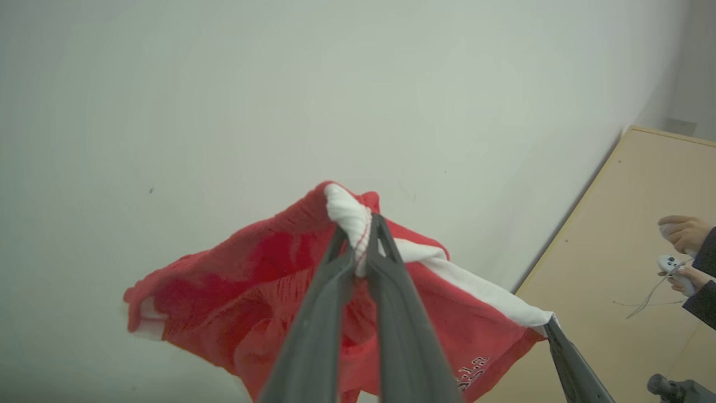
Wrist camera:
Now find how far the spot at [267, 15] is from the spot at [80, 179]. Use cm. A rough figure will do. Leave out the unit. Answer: 29
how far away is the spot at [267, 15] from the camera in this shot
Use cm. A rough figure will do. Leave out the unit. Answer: 32
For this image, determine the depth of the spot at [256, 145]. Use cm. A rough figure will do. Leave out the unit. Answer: 37
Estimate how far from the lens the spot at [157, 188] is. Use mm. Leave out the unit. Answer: 358
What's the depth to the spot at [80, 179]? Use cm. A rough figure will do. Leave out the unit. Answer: 31
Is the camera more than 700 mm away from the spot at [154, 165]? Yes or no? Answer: no
